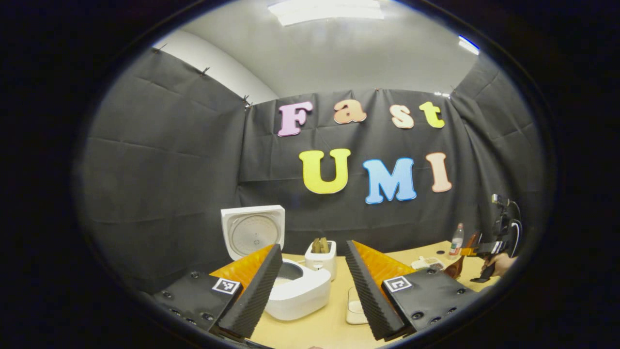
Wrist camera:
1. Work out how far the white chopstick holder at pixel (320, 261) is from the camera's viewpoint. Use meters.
0.57
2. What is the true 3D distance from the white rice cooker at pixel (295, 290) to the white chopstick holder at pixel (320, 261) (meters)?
0.30
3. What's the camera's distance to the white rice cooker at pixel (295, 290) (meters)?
0.29
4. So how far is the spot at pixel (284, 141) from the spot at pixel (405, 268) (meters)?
1.22
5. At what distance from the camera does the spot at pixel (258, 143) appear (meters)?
1.27
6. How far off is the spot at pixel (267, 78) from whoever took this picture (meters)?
2.51
